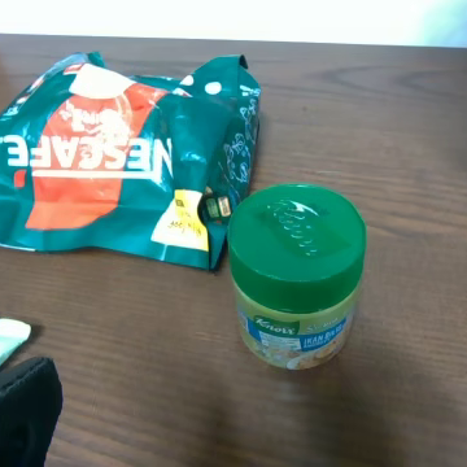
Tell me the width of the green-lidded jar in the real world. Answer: around 2.4 in
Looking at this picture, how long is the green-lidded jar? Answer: around 3.9 in
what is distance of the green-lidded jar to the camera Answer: around 7.9 in
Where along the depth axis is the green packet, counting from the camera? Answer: around 11.4 in
